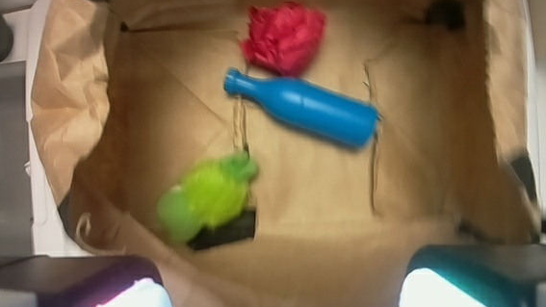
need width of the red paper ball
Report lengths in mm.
50 mm
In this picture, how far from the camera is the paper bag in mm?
139 mm
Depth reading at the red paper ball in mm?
209 mm
